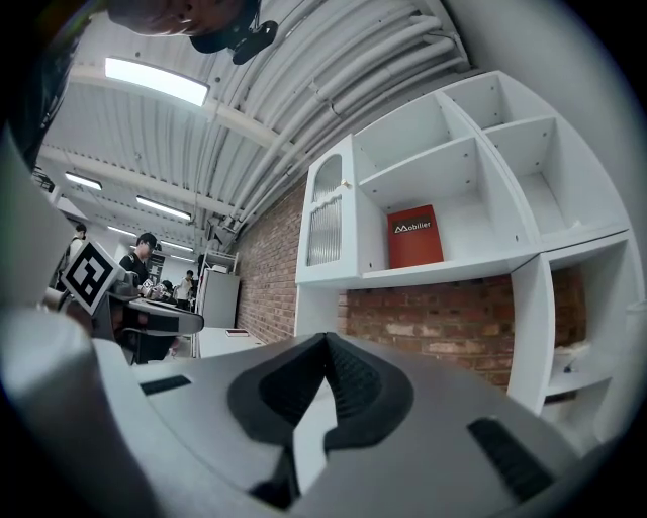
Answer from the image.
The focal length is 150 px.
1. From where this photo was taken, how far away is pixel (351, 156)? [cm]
Approximately 53.4 centimetres.
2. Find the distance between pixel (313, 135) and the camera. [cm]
107.9 centimetres or so.
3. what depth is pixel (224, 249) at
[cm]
Close to 371.9 centimetres.
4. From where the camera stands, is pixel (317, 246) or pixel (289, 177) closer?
Pixel (317, 246) is nearer the lens.
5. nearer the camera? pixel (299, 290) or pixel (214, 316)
That's pixel (299, 290).
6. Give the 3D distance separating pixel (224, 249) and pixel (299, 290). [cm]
Looks like 414.2 centimetres.
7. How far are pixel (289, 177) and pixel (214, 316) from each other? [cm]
My estimate is 215.3 centimetres.
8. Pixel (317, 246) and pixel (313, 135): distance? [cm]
It's about 112.8 centimetres.
